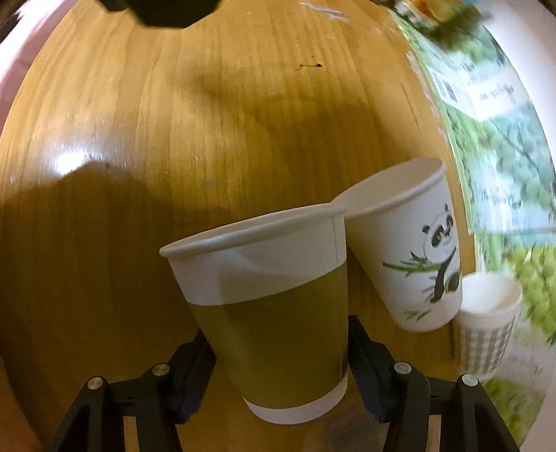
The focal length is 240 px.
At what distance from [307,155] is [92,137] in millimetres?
144

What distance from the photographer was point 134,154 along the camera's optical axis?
0.123m

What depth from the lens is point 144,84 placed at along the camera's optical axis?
12.9cm

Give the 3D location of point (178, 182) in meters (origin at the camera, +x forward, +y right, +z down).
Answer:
(0.128, -0.056, -0.026)

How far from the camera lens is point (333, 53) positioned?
17.2 centimetres

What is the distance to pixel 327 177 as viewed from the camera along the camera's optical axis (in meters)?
0.151

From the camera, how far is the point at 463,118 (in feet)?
0.710

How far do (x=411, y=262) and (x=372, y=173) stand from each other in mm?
86

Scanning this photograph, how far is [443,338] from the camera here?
166 millimetres

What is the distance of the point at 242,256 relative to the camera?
2.38 inches

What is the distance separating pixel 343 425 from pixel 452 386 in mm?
123

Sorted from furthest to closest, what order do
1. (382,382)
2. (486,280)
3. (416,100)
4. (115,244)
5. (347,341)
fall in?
(416,100)
(486,280)
(115,244)
(347,341)
(382,382)

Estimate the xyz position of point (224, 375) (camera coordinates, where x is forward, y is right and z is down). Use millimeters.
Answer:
(120, -33, 87)

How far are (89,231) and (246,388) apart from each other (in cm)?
12.2

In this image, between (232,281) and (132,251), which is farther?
(132,251)

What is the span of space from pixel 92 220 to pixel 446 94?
37.2 cm

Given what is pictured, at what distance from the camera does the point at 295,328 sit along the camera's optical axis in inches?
2.59

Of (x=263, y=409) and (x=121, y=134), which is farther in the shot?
(x=121, y=134)

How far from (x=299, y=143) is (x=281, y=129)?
15 mm

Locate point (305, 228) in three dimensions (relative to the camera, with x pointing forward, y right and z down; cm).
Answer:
(6.3, 0.7, 0.1)

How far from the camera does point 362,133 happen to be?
165 millimetres

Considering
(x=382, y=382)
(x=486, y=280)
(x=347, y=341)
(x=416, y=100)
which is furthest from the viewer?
(x=416, y=100)
